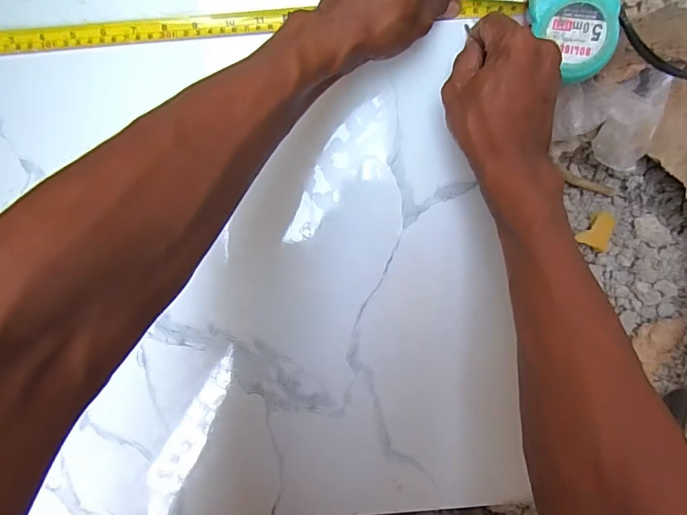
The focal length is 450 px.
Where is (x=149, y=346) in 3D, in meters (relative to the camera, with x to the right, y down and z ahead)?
(-0.171, 0.078, 0.405)

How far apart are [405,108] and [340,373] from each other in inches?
9.35

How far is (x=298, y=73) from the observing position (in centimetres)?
24.9

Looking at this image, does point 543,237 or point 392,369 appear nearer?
point 543,237

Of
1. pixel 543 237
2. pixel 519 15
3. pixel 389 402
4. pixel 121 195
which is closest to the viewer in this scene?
pixel 121 195

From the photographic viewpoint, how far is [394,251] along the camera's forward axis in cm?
38.9

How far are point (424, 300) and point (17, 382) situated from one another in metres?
0.299

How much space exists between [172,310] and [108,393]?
0.096m

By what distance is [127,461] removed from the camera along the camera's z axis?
0.418 m

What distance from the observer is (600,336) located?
23.6 centimetres

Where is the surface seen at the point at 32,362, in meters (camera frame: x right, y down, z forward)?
(-0.106, 0.036, 0.158)

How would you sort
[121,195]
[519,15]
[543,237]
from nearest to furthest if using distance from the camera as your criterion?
[121,195]
[543,237]
[519,15]

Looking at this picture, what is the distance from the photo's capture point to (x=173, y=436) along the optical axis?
1.360ft

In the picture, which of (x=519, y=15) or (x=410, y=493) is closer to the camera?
(x=519, y=15)

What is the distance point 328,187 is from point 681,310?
395 mm

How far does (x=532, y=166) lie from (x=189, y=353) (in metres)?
0.322

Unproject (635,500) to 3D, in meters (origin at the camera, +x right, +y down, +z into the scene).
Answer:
(0.136, 0.113, 0.209)

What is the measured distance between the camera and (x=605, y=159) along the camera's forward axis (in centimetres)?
42.3

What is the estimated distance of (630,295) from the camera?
47.8cm

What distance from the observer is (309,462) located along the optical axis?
416mm

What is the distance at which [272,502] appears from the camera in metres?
0.421

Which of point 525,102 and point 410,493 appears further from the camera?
point 410,493

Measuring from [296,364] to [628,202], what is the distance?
1.294ft
